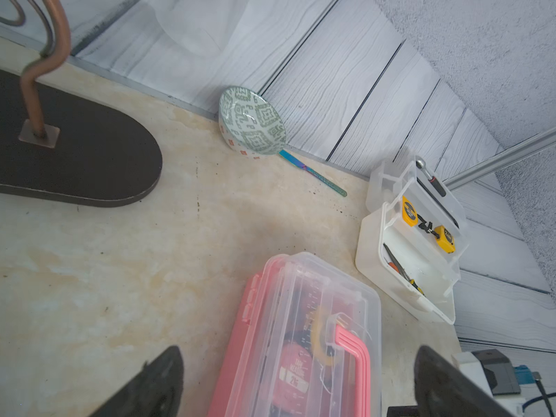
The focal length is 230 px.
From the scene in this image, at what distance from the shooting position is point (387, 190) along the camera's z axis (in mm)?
534

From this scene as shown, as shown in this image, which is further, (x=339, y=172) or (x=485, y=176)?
(x=485, y=176)

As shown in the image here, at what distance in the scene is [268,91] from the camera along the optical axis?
16.07 inches

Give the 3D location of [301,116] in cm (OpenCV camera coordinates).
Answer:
(4.7, -16.5, 45.4)

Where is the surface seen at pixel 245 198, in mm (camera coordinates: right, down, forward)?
(-50, -14, 383)

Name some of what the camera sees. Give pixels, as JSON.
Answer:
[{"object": "pink toolbox", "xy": [297, 325]}]

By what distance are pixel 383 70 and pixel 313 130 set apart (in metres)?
0.156

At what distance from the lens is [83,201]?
255 millimetres

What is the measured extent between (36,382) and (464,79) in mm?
703

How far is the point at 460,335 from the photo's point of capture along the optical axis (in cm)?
63.2

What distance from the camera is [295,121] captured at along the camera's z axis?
1.510 feet

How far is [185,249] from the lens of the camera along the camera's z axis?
0.992ft

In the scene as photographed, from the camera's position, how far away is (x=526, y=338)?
53.6 centimetres

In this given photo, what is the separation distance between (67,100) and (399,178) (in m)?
0.568

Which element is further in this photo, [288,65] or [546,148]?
[546,148]

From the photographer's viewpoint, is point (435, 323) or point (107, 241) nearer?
point (107, 241)

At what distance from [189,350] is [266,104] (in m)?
0.362

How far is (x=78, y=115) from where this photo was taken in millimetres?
276
